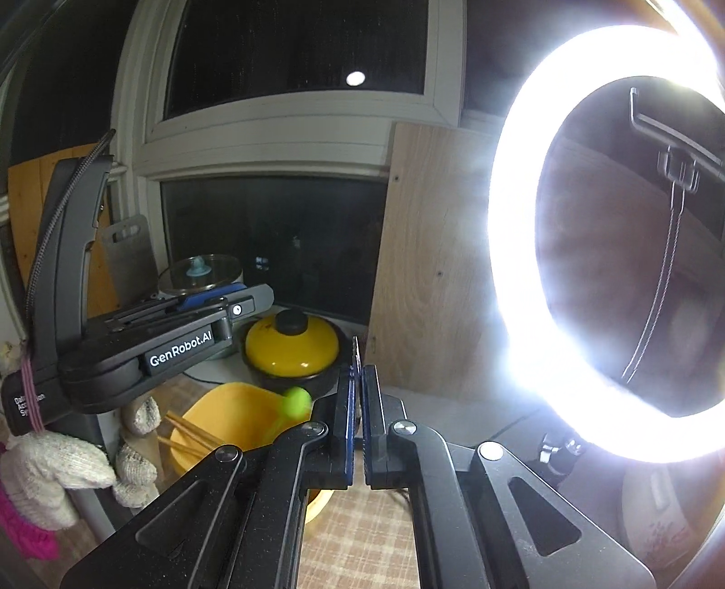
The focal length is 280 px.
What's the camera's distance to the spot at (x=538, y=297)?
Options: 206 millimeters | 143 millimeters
143 millimeters
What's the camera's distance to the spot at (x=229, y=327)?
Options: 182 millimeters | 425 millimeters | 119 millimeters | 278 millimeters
119 millimeters
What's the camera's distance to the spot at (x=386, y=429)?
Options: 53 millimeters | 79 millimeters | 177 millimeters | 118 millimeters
79 millimeters
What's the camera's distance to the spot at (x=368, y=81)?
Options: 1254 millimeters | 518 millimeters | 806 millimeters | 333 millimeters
333 millimeters
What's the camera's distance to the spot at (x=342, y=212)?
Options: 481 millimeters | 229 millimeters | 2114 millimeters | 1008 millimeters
481 millimeters
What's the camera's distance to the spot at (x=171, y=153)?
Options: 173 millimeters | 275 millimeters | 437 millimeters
437 millimeters
